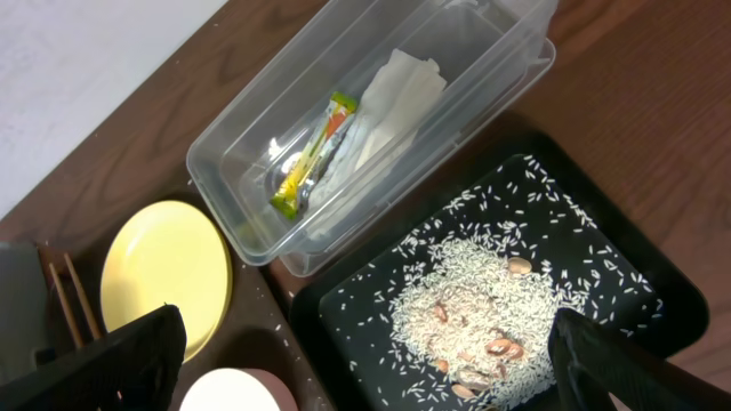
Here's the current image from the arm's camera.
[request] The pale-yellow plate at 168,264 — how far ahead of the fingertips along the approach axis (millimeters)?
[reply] 293 mm
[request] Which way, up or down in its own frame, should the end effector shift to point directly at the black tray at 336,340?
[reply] down
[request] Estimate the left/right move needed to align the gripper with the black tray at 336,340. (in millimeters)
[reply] left by 26 mm
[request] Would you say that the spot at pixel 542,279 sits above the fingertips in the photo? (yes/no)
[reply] yes
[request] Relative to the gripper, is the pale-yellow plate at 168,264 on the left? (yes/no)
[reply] yes
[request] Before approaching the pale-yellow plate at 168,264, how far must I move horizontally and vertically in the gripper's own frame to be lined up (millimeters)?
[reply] left by 231 mm and down by 174 mm
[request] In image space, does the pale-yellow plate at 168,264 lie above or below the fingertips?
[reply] above
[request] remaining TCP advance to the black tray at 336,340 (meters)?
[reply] 0.197 m
